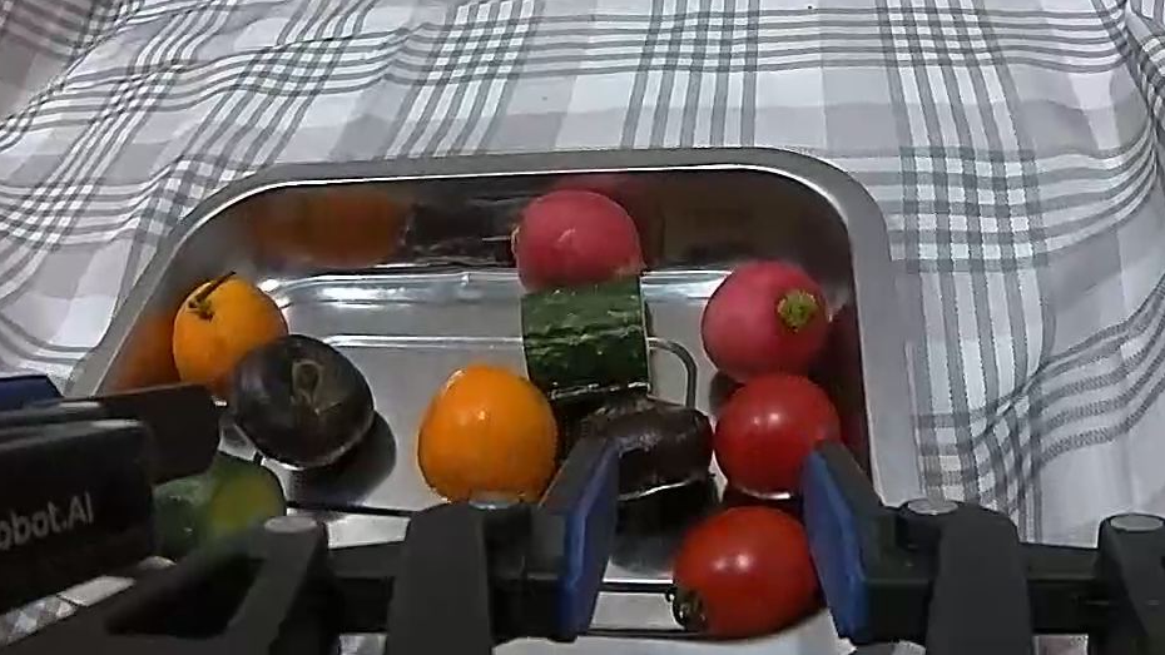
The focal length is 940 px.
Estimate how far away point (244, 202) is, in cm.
32.5
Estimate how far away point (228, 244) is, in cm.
32.1
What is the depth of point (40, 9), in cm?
46.8
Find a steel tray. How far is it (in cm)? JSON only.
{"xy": [434, 298], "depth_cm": 31.9}
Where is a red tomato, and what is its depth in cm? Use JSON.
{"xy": [774, 422], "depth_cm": 23.8}
